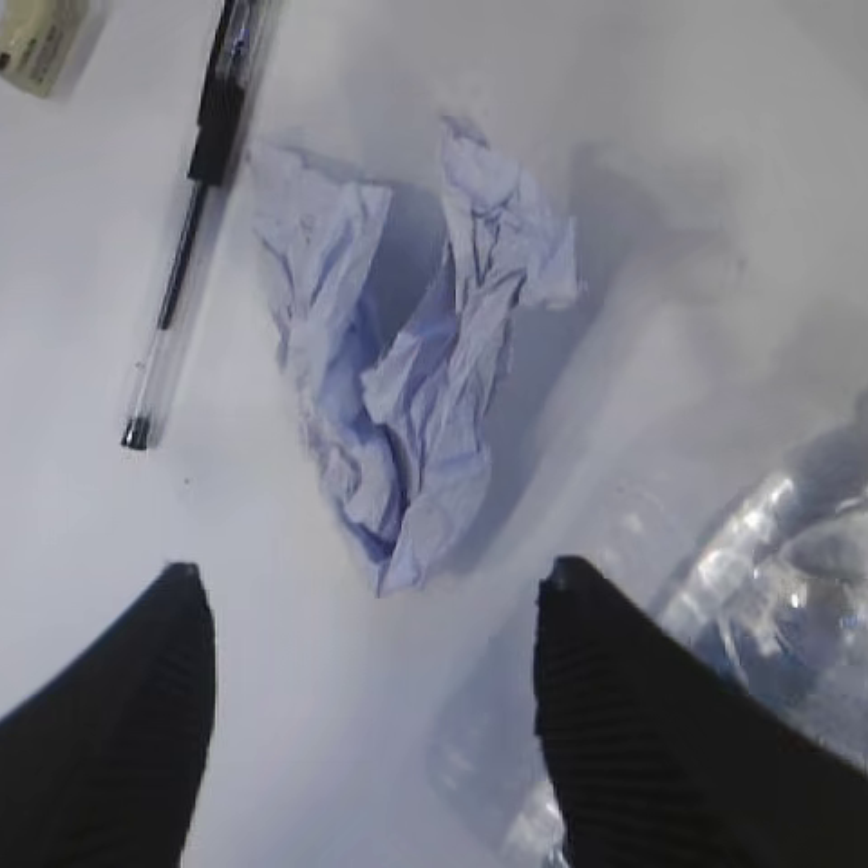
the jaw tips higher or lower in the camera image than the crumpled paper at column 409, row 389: Lower
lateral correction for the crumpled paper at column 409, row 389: Right
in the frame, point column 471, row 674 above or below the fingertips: Below
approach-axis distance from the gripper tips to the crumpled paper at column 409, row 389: 10.5cm
